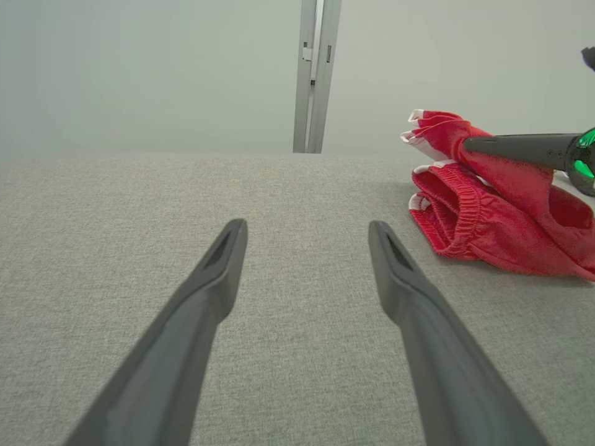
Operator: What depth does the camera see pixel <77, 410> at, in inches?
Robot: 6.5
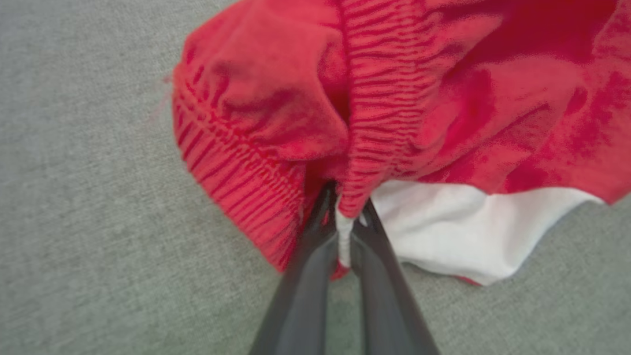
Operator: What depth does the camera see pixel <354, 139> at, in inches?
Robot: 2.7
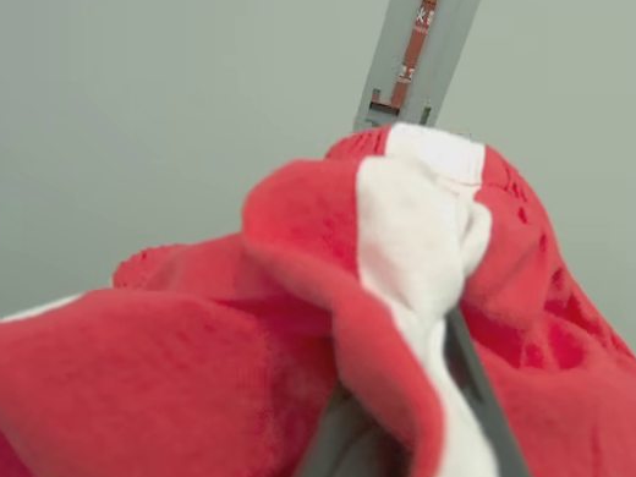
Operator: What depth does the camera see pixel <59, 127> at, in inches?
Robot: 23.1
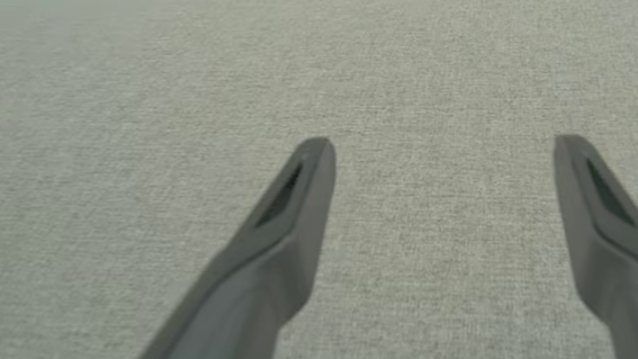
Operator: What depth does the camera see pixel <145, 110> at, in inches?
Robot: 11.7
